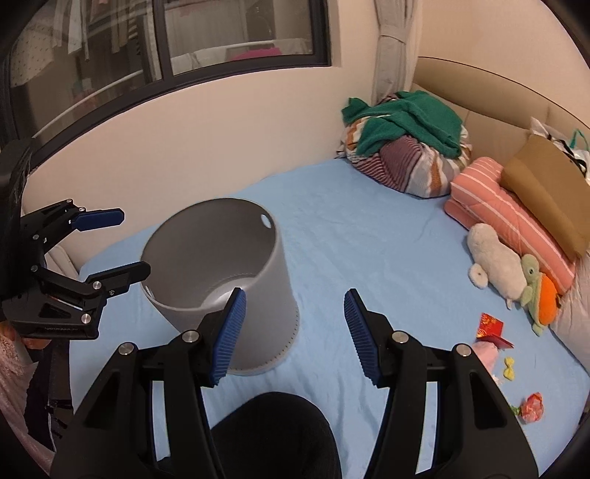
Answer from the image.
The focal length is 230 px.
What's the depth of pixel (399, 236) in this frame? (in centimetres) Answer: About 67.7cm
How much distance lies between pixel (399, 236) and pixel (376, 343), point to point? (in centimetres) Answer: About 67.3cm
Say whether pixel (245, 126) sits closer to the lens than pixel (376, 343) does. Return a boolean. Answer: False
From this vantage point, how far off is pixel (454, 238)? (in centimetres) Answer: About 64.5cm
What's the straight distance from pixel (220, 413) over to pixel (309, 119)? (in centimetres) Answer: About 111.7cm
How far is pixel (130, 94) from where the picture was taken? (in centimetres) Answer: About 56.2cm
